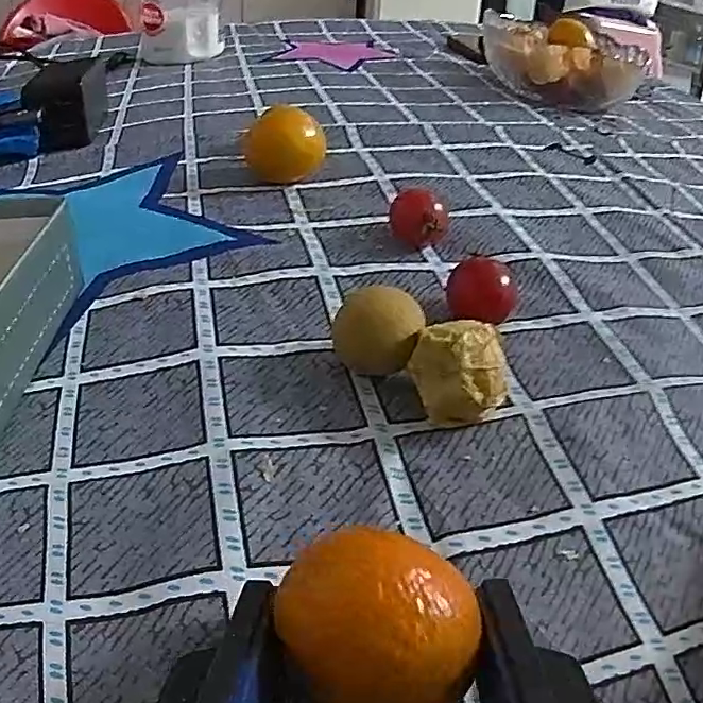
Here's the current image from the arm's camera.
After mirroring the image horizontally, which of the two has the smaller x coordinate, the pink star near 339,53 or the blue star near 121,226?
The pink star
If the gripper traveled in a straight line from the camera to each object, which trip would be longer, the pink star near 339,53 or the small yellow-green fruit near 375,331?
The pink star
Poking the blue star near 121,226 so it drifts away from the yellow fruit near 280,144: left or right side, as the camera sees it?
Right
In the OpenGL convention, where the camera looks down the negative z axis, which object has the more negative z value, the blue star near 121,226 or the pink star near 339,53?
The pink star
